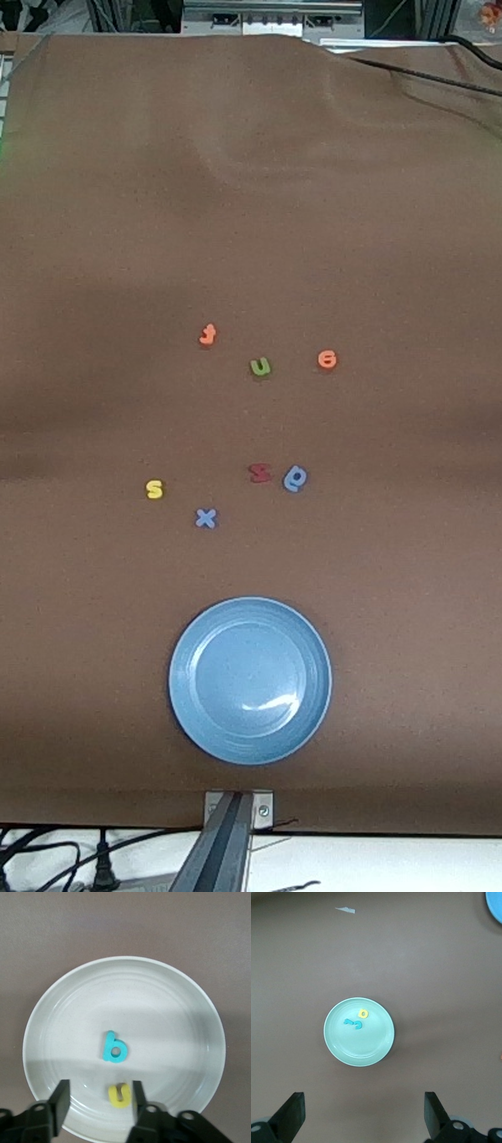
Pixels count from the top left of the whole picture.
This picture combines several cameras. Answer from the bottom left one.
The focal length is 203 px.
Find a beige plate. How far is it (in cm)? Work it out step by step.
Position in the image: (155, 1007)
Edge pixels: (27, 1082), (216, 1010)
Span in the image = sqrt((216 - 27)^2 + (1082 - 1010)^2) = 202 px
Physical span: about 19.5 cm
Depth = focal length * physical span / span in the image = 203 * 19.5 / 202 = 19.6 cm
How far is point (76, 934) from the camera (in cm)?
19.7
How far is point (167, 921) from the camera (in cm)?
19.5
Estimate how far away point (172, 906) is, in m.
0.192
